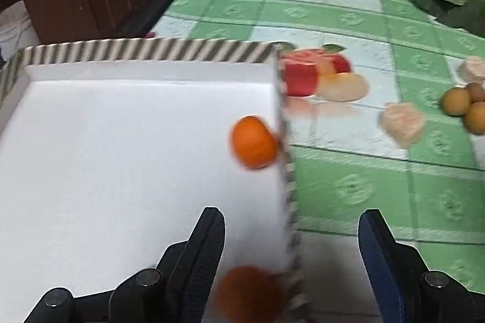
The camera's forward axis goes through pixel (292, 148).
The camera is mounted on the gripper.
pos of the beige chunk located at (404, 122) relative to cam, x forward, y left, z up, in inches
[8.4, -3.1, 0.5]

